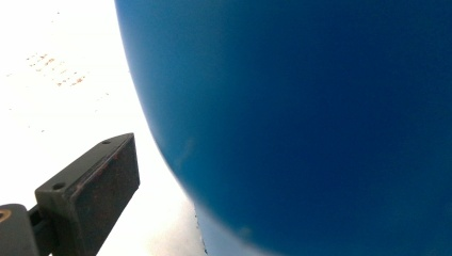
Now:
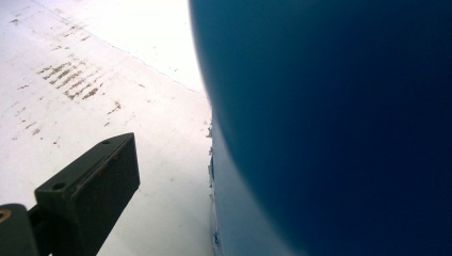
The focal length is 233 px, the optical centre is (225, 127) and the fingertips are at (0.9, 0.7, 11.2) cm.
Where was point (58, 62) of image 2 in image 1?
[44, 49]
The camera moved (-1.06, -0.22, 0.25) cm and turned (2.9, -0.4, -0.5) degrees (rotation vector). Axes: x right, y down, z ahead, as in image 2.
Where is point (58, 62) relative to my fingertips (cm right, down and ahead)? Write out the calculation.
Match in image 1: (44, 49)
Lens distortion: small
With the camera's turn undone = (44, 49) rotated by (-2.9, 0.4, 0.5) degrees = (50, 61)
Disparity in x = 50 − 58 = -8 px, too small to triangulate
Estimated depth ≈ 24.6 cm
Right of the camera ≈ -17.9 cm
Down from the camera ≈ -7.0 cm
Offset = (right, down, depth) − fingertips = (-17.9, -7.0, 24.6) − (0.9, 0.7, 11.2) = (-18.8, -7.7, 13.4) cm
Is that point where the fingertips would close? no
